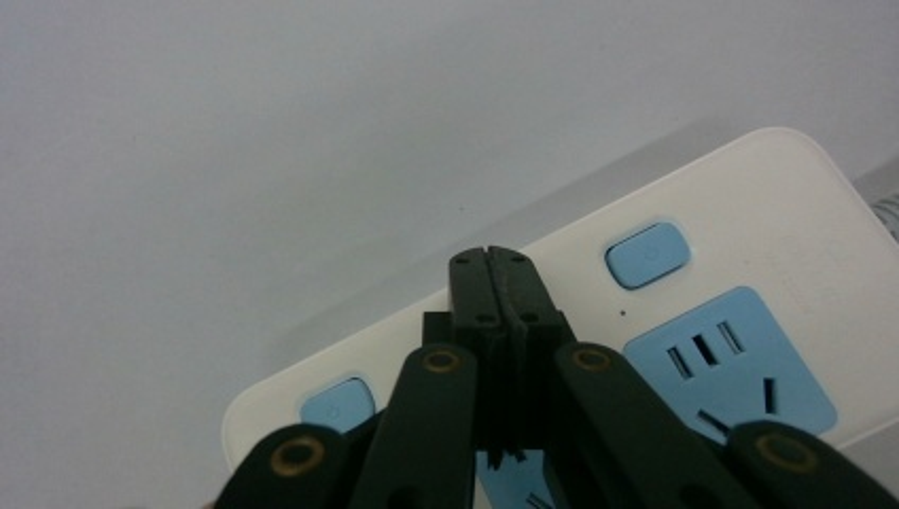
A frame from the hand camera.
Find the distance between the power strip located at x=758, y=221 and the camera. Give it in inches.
approx. 4.3 in
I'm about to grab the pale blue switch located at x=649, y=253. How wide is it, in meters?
approx. 0.012 m
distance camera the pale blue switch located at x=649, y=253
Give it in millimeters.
approx. 110 mm
